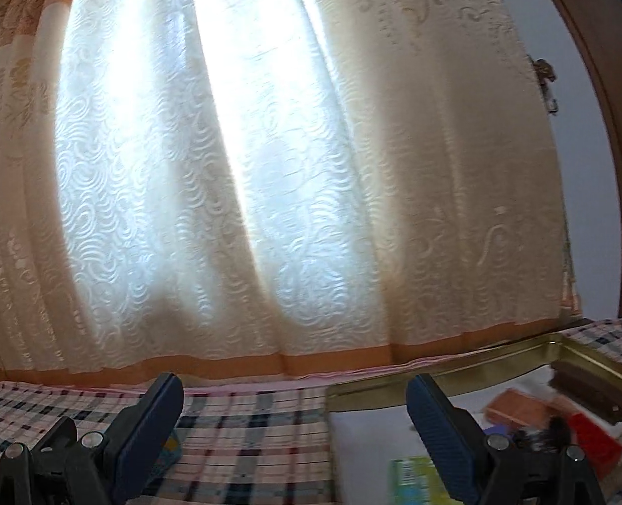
[INFO] the spot at (x=262, y=183) z distance from camera: 35.0 cm
[INFO] the spot at (x=372, y=235) z distance from camera: 36.0 cm
[INFO] the spot at (x=276, y=296) z distance from camera: 37.1 cm
[INFO] the spot at (x=478, y=119) z distance from camera: 33.6 cm
[INFO] the spot at (x=114, y=292) z distance from camera: 36.3 cm
